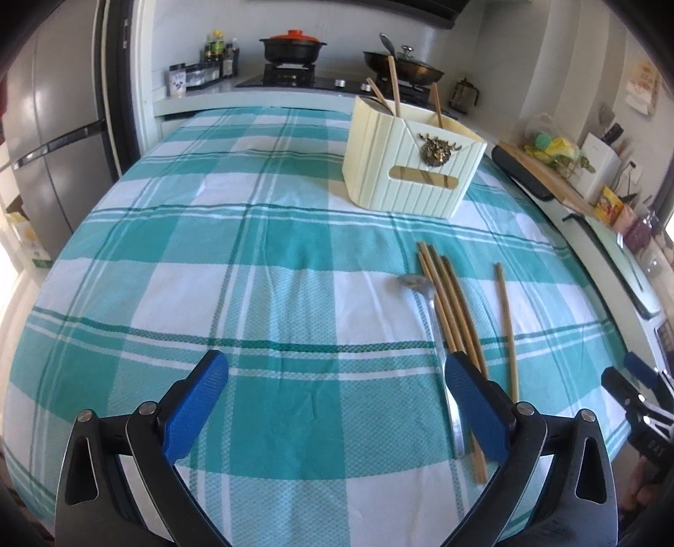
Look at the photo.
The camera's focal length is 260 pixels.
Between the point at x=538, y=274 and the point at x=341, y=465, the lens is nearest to the point at x=341, y=465.
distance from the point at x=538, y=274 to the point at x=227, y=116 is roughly 0.747 m
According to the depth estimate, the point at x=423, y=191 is 0.303 m from the camera.
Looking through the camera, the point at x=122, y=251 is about 0.215 m away.
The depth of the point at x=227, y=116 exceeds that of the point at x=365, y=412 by 0.373 m.
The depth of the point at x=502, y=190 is 0.477 m.
